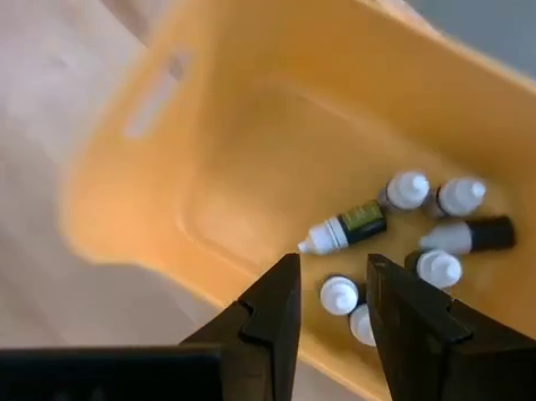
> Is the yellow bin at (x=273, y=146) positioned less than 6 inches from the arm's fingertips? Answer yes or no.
yes
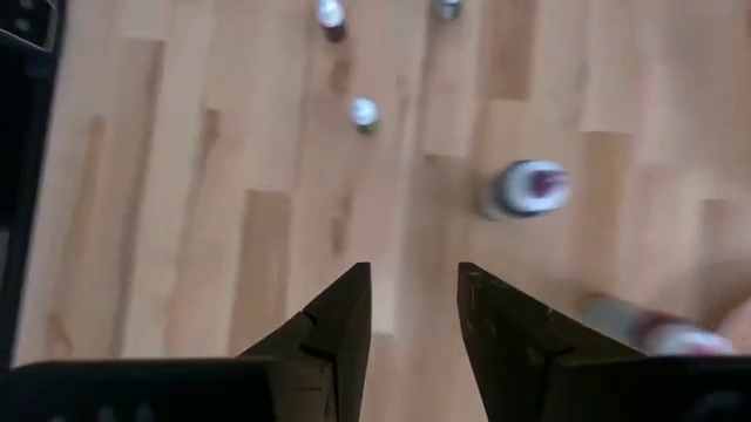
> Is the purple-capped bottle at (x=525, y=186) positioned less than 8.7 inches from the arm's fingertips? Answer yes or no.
yes
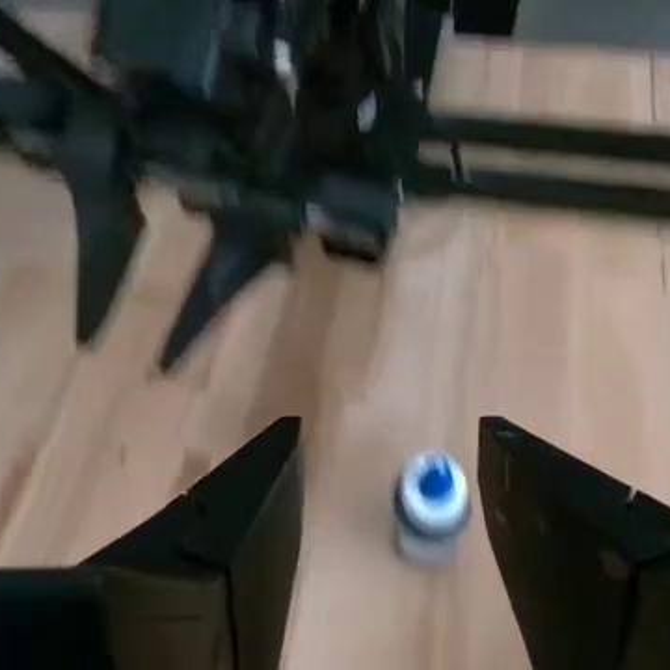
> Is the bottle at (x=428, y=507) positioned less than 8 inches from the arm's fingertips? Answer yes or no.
yes
